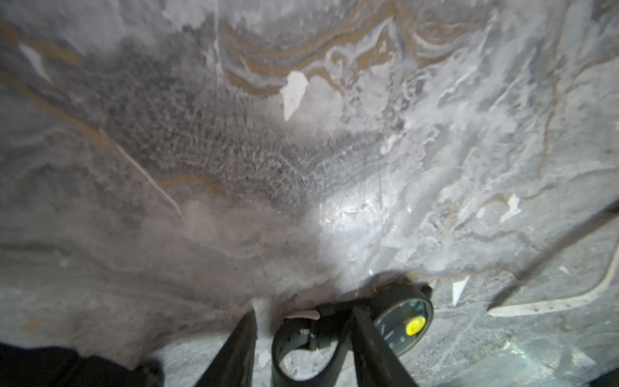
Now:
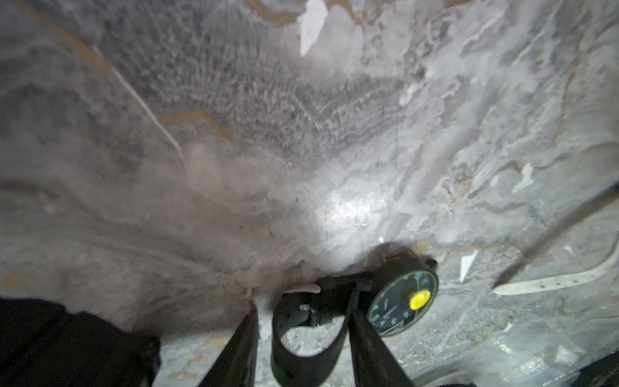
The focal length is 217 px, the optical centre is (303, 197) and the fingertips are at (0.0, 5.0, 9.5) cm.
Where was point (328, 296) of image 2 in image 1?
[325, 323]
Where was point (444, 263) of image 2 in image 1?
[436, 290]
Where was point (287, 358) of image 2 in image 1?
[285, 382]
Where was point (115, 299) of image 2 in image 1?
[122, 337]
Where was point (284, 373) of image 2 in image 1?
out of view
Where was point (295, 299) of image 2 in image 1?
[295, 323]
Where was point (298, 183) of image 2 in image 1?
[287, 228]
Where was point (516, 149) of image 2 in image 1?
[500, 183]
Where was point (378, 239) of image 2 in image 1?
[368, 271]
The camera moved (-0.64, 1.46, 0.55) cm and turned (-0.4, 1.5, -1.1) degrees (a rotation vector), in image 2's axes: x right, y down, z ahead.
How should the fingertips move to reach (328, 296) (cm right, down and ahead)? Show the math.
Match in image 1: (325, 323)
Lens distortion: small, but non-square pixels can throw off triangulation
Depth ≈ 9.3 cm
Right of the camera ≈ 1.0 cm
Down from the camera ≈ 3.9 cm
Offset = (right, down, depth) - fingertips = (1.0, 3.9, 9.3) - (0.0, 5.0, 9.5) = (1.0, -1.1, -0.2) cm
Is that point where the fingertips would close? maybe
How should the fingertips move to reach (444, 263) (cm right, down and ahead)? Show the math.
Match in image 1: (436, 290)
Lens distortion: small, but non-square pixels can throw off triangulation
Depth ≈ 11.2 cm
Right of the camera ≈ 7.3 cm
Down from the camera ≈ 3.2 cm
Offset = (right, down, depth) - fingertips = (7.3, 3.2, 11.2) - (0.0, 5.0, 9.5) = (7.3, -1.8, 1.7) cm
Is that point where the fingertips would close? no
